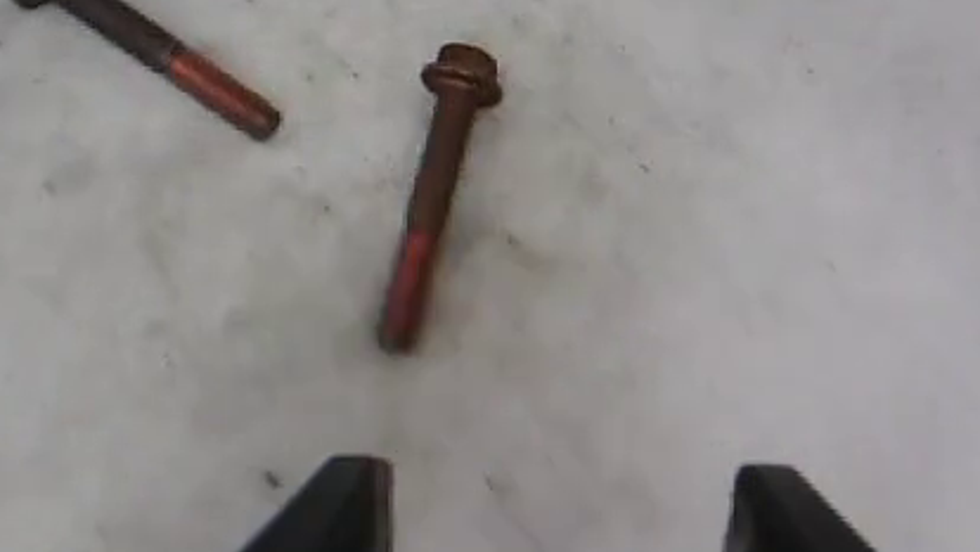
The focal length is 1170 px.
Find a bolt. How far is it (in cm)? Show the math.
Location: (462, 79)
Edge pixels: (420, 333), (468, 45)
Apparent size = sqrt((468 - 420)**2 + (333 - 45)**2) = 292 px
Real size ~ 6.9 cm
Depth = focal length * real size / apparent size = 1170 * 6.9 / 292 = 27.6 cm
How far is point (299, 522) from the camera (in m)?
0.098
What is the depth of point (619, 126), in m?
0.291
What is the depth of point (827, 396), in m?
0.274
